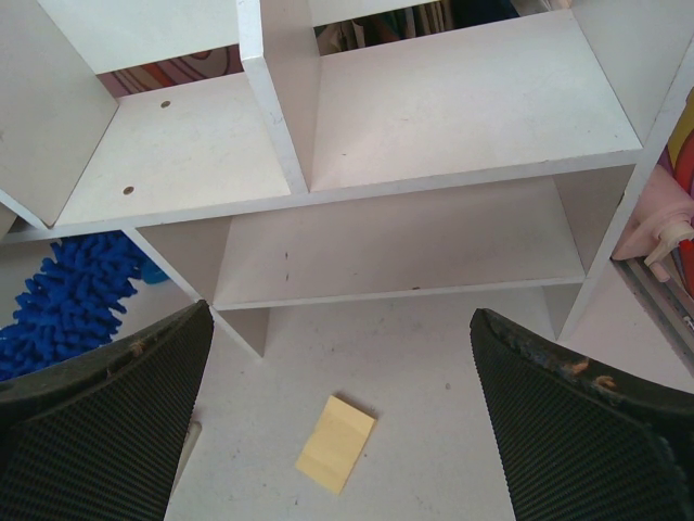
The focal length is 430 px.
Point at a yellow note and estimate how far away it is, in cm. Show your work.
Pixel: (333, 447)
Endpoints: (316, 481), (353, 408)
Apparent span = √((353 - 316)² + (481 - 408)²) = 82 px
Real span ≈ 7.4 cm
Depth = focal length × real span / apparent span = 430 × 7.4 / 82 = 38.8 cm
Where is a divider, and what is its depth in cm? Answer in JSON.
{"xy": [280, 59], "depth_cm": 21.5}
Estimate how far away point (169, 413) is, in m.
0.12
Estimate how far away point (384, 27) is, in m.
0.47
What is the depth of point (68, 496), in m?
0.07
